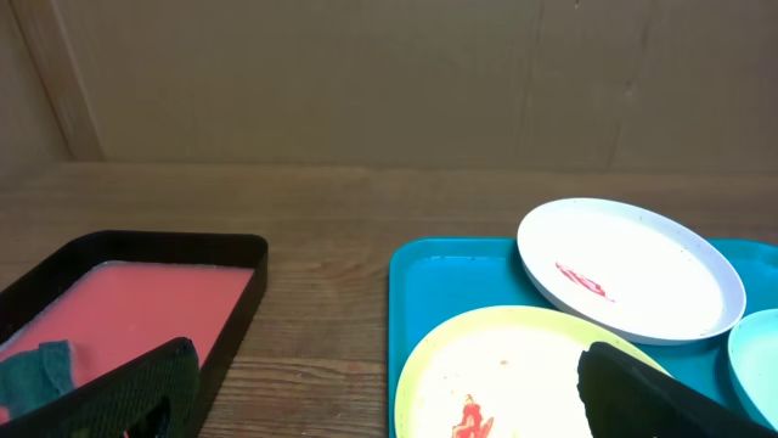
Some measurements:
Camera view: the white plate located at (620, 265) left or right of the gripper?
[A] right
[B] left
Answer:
[A] right
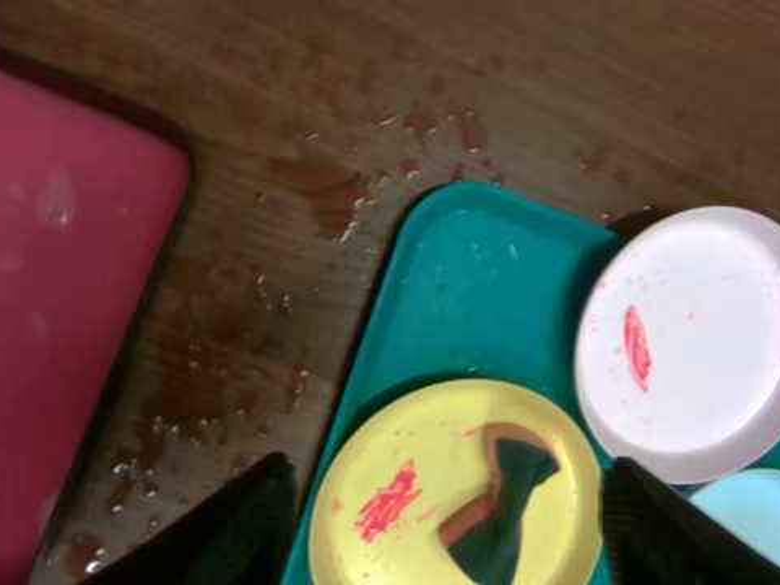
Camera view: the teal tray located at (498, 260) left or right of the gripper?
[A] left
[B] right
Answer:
[B] right
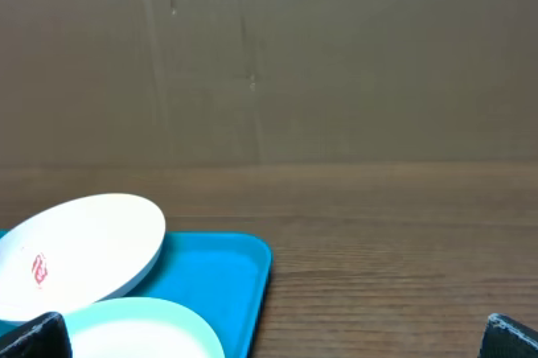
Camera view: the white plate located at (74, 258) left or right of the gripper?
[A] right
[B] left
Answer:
[B] left
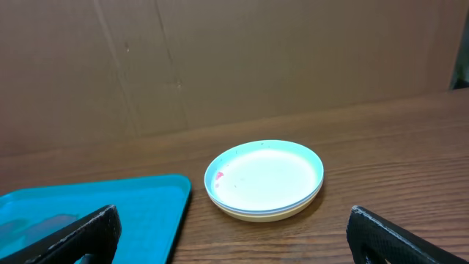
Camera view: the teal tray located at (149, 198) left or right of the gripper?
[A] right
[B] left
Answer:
[B] left
